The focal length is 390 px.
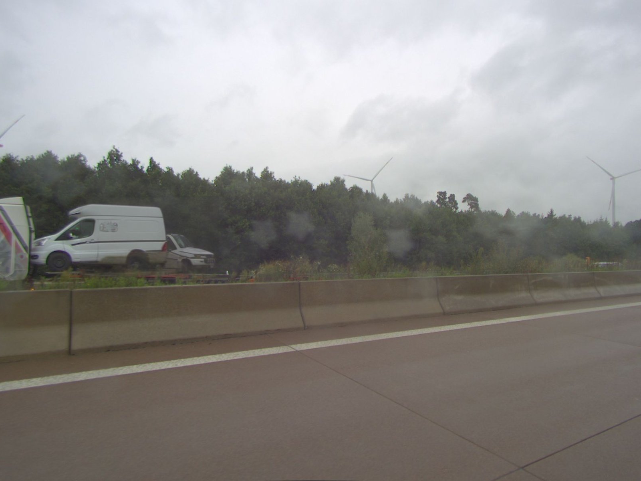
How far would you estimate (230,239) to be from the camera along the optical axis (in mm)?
18403

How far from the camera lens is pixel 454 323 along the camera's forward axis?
742cm

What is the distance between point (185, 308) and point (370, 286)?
3620 millimetres

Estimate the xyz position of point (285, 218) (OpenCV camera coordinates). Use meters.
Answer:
(-5.22, -3.20, 58.84)

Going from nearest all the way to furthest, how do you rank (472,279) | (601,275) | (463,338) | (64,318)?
(64,318) → (463,338) → (472,279) → (601,275)

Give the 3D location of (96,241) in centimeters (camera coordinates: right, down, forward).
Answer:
(-893, 2, 1561)

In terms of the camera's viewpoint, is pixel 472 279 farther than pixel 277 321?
Yes

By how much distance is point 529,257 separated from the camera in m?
11.5

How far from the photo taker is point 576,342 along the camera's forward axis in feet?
20.6

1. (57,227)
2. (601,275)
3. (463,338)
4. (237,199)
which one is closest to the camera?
(463,338)

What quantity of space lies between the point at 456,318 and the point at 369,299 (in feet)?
5.96

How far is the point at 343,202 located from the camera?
211ft

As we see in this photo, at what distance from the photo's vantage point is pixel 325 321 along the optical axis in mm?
7159

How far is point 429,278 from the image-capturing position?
28.7 feet

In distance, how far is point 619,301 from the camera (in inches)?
432

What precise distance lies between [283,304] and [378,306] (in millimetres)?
2086

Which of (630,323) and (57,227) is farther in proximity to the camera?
(57,227)

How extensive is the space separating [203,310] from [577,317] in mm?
7461

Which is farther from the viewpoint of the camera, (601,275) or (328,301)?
(601,275)

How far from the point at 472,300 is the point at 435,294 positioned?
1.14 metres

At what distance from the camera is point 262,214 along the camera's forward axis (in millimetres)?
56714

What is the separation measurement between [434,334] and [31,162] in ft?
185

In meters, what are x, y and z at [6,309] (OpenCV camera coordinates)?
(-3.92, 0.83, 4.87)
